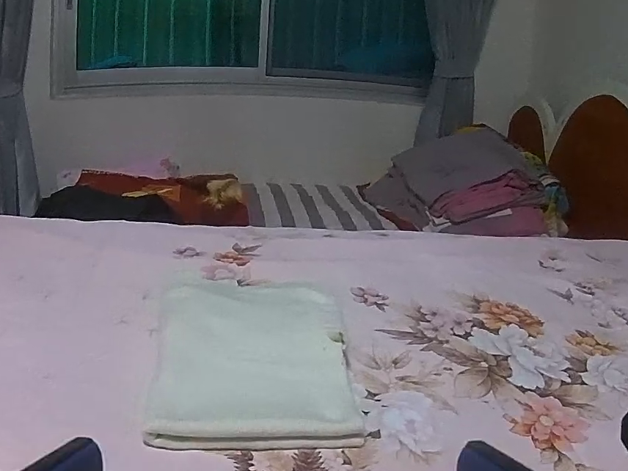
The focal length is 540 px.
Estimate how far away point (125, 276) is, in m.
0.68
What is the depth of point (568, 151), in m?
1.79
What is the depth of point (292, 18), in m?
2.04
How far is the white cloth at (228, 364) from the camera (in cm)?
46.8
